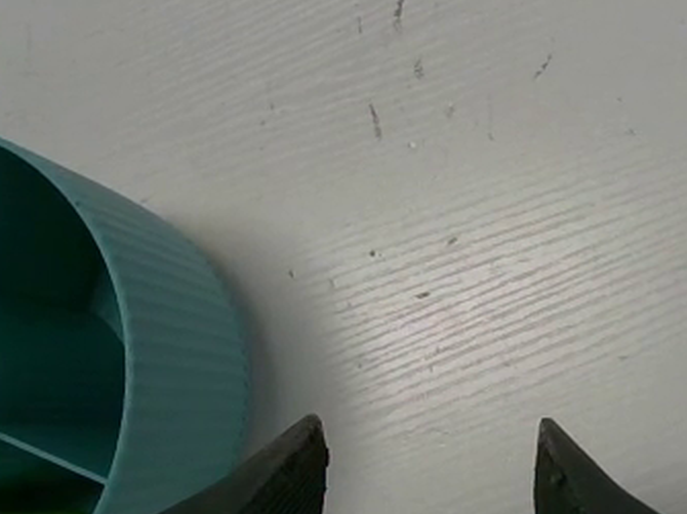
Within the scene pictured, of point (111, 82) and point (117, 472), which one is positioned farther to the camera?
point (111, 82)

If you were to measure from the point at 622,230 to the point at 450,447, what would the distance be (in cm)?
9.7

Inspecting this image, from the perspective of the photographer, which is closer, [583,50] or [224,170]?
[583,50]

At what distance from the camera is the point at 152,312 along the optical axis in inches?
9.01

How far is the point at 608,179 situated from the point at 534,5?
0.072 m

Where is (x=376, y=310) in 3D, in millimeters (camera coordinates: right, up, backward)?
(12, -20, -293)

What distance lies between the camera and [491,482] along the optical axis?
0.877ft

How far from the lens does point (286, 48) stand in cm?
32.6

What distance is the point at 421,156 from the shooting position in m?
0.300

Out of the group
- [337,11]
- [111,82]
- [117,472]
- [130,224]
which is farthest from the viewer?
[111,82]

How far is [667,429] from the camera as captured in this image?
252 millimetres

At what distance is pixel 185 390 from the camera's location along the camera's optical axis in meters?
0.236

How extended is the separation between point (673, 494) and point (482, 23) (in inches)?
7.18

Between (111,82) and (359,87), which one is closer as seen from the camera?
(359,87)

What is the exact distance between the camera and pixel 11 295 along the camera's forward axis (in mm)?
263

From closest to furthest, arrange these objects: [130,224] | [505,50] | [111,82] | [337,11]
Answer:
[130,224] → [505,50] → [337,11] → [111,82]

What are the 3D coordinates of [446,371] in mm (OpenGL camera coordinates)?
(36, -41, -280)

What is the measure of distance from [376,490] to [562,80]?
6.35 inches

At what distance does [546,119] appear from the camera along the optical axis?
0.943ft

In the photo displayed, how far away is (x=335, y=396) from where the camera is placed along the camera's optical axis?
292 mm

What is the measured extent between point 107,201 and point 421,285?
0.352ft

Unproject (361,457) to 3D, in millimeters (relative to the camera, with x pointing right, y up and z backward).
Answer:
(7, -72, -284)

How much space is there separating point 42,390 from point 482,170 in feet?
0.529
